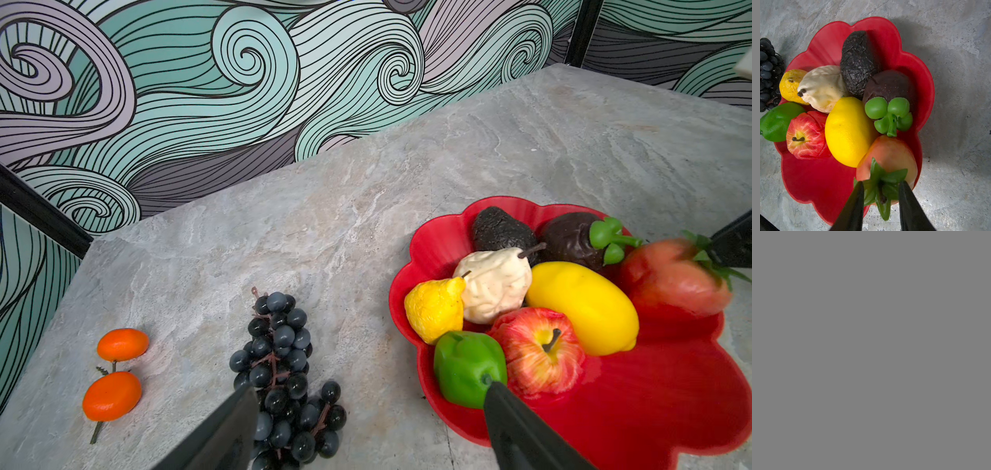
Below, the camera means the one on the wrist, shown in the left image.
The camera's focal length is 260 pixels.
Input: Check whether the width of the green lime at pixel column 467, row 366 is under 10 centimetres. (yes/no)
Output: Yes
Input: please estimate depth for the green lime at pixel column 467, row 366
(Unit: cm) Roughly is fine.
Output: 17 centimetres
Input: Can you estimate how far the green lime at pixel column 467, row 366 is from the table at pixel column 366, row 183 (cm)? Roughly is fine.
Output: 35 centimetres
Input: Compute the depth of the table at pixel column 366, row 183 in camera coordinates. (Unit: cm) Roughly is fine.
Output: 47 centimetres
